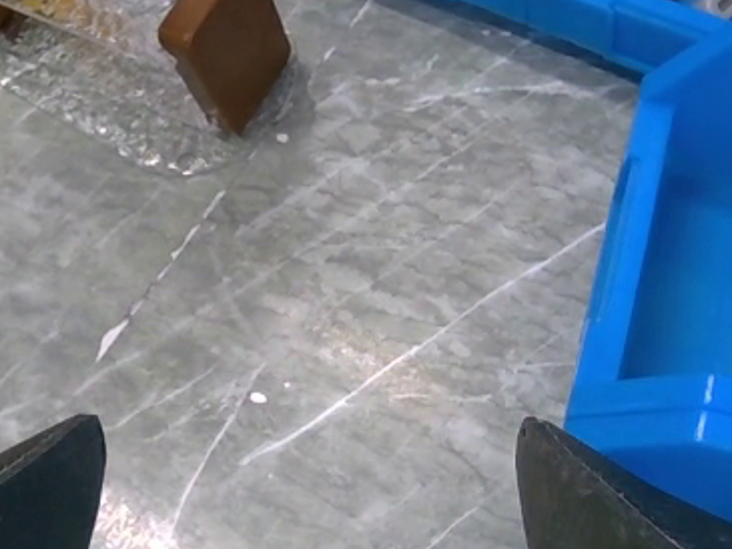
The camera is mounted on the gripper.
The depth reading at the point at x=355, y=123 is 42.5 cm.
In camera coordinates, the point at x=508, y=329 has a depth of 36.8 cm.
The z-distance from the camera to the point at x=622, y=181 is 33.4 cm.
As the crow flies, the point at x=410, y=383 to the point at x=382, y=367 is 1.6 cm.
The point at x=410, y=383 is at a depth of 36.6 cm.
